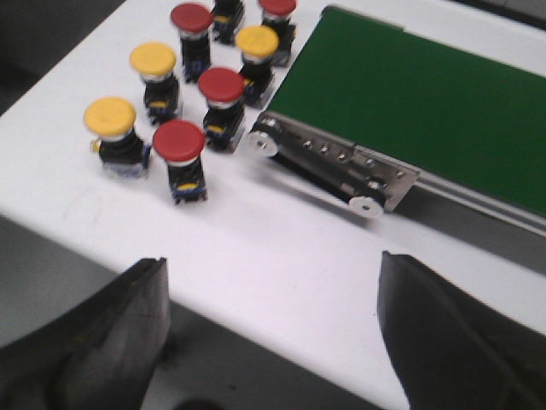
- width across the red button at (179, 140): 0.04 m
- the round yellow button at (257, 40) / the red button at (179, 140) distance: 0.13 m
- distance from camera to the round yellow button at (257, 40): 0.37 m
